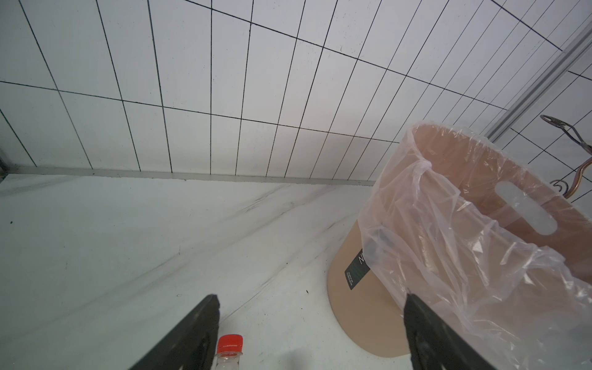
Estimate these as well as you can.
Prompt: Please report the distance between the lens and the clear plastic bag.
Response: Roughly 0.162 m.

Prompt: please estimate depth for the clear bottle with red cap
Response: Roughly 0.245 m.

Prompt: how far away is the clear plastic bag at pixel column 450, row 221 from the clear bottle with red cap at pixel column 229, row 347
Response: Roughly 0.267 m.

